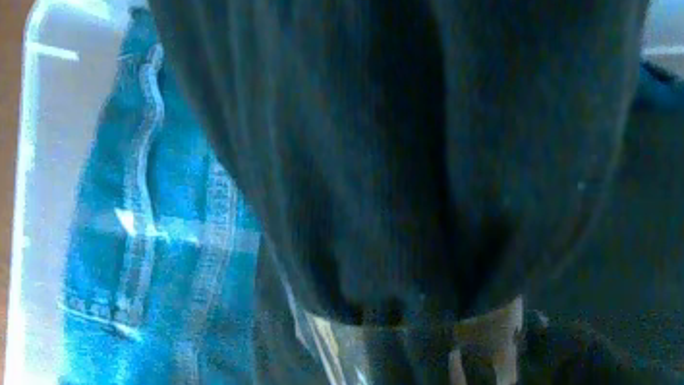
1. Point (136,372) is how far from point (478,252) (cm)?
approx 27.5 cm
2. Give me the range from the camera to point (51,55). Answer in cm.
Close to 35.6 cm.
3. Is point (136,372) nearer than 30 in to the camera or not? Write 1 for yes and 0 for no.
1
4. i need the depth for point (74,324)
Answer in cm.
I'd say 33.3 cm.
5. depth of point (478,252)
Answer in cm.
It's about 8.3 cm away.
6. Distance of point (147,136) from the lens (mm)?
It's 323 mm away.
